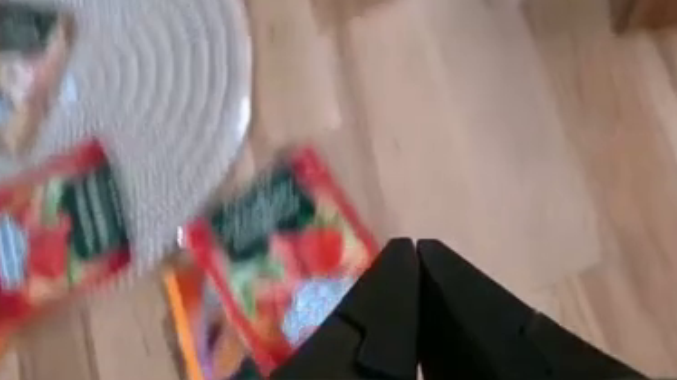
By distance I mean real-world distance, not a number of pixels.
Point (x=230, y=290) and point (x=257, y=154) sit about 60 millimeters from each other.
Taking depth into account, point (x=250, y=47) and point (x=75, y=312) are 145 millimeters apart.
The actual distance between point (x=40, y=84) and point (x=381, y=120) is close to 173 millimeters.
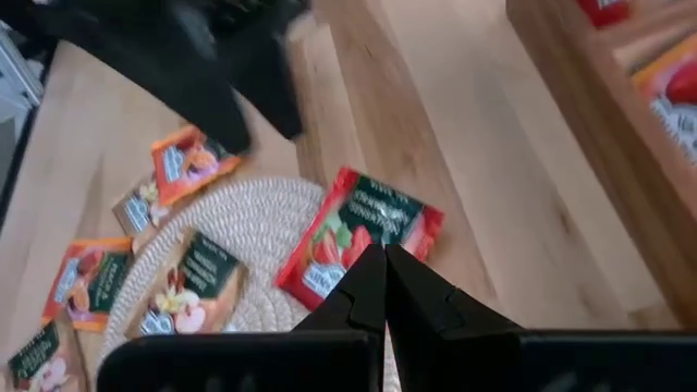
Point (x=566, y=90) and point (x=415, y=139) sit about 80 millimeters from each other.
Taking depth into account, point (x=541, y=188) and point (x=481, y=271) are 50 millimeters apart.
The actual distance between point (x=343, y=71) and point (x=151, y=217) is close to 176 millimeters.
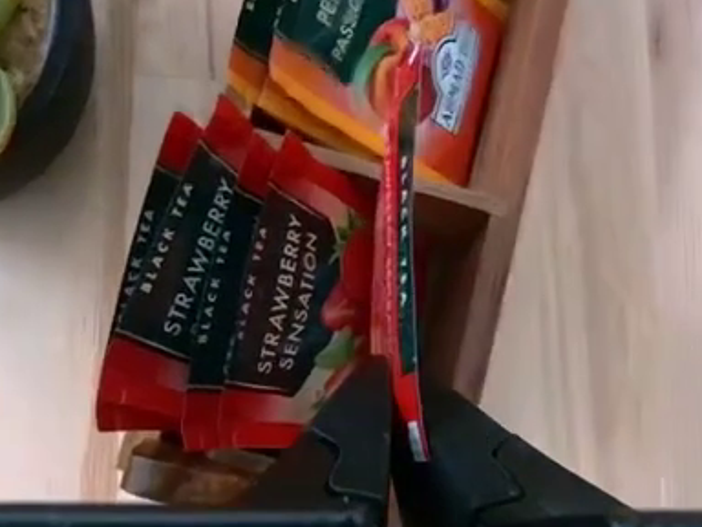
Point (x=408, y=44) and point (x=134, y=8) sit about 98 millimeters from each other.
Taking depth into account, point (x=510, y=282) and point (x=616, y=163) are 58 millimeters apart.
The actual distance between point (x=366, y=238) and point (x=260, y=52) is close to 49 millimeters.
